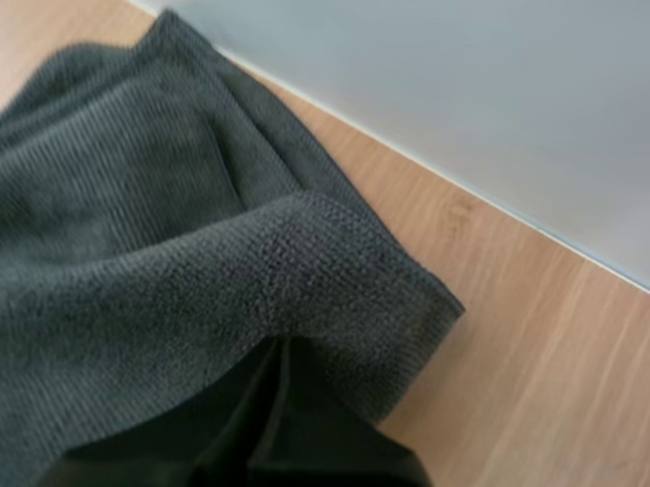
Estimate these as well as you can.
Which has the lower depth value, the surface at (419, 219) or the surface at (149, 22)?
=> the surface at (419, 219)
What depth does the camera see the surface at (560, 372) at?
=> 13.2 centimeters
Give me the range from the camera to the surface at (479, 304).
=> 14.1 centimeters
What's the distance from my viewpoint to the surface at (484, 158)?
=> 14.5 centimeters
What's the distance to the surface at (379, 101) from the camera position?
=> 15.6 centimeters
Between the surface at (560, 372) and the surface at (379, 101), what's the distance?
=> 11.9 centimeters
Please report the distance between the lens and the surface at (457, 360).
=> 13.7 centimeters
